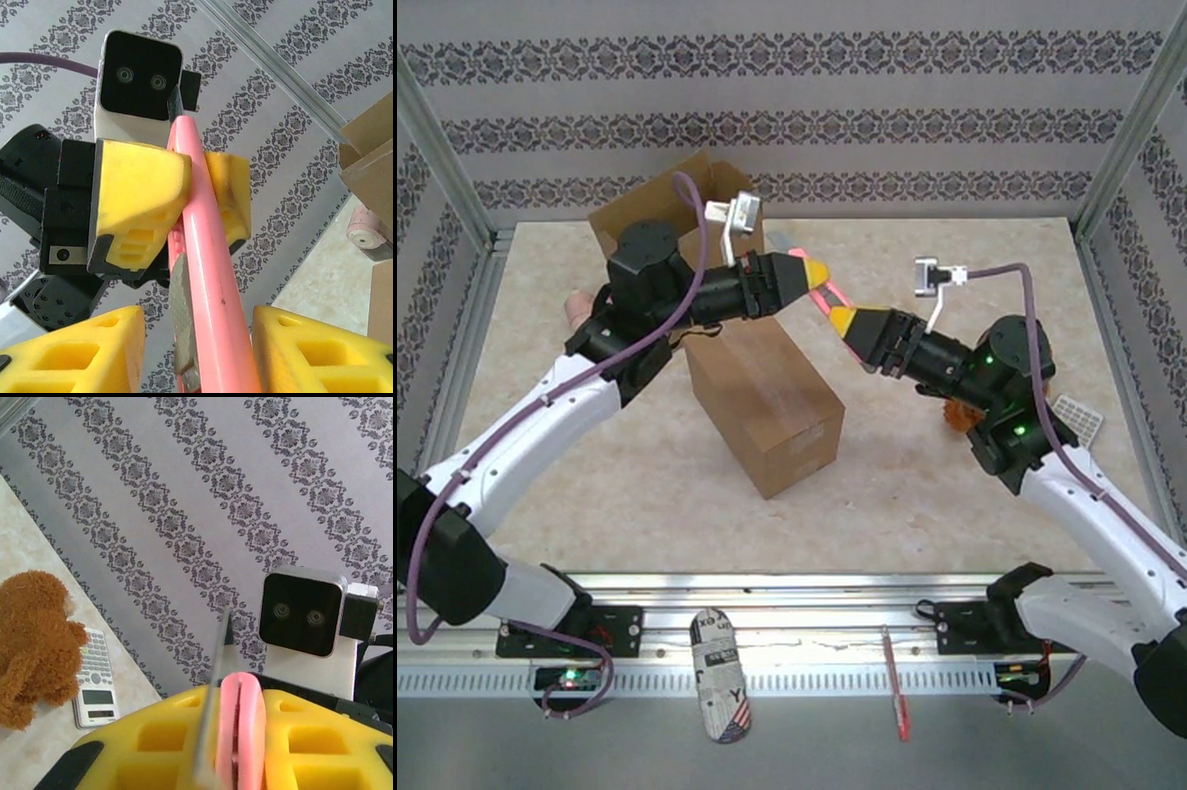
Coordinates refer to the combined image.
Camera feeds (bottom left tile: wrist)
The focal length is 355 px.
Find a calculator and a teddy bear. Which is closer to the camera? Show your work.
Calculator: at (95, 678), depth ≈ 57.5 cm
Teddy bear: at (26, 642), depth ≈ 43.2 cm
Comparison: 43.2 < 57.5
Closer to the camera: teddy bear
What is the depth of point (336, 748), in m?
0.071
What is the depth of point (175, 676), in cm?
76.5
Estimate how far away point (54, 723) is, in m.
0.484
